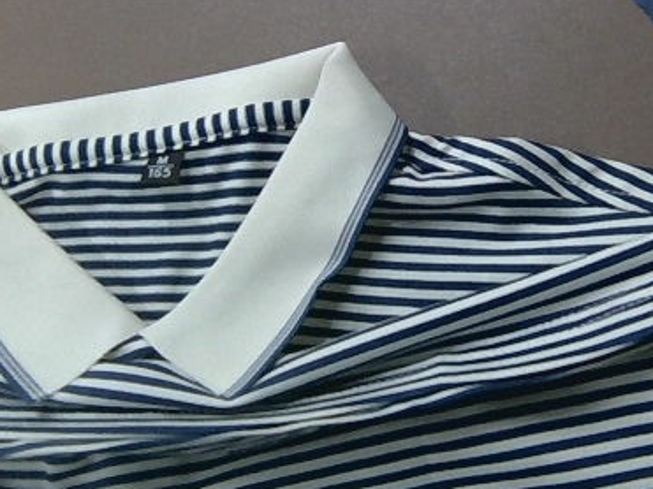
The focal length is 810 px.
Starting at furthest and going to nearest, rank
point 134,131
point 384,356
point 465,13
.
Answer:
1. point 134,131
2. point 465,13
3. point 384,356

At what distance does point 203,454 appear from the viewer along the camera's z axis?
0.29m

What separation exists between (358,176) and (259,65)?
2.46 inches

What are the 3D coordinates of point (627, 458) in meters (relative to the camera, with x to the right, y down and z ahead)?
(0.094, 0.067, 0.252)

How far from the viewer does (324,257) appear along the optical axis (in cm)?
28.9

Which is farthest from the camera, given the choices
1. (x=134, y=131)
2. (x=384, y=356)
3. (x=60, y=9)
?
(x=60, y=9)

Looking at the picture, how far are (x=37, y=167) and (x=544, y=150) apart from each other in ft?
0.64

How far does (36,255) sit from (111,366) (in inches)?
2.21

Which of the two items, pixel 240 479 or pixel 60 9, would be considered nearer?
pixel 240 479

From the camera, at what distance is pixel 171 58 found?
0.33m

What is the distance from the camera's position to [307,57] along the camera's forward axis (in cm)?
30.7

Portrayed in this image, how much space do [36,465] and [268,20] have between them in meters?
0.18

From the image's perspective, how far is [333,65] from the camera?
11.83 inches

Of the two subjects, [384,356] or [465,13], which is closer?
[384,356]

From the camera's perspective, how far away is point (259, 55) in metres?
0.32

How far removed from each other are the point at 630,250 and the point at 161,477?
17.6 cm

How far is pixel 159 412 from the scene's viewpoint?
29.1cm

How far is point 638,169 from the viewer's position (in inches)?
10.46

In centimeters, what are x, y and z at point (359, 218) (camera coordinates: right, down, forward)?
(1.2, -0.9, 28.8)

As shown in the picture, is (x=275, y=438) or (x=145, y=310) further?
(x=145, y=310)

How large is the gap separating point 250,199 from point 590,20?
0.461ft

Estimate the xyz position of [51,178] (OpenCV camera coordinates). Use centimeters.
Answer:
(-10.5, -2.6, 32.6)

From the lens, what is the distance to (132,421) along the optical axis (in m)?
0.29
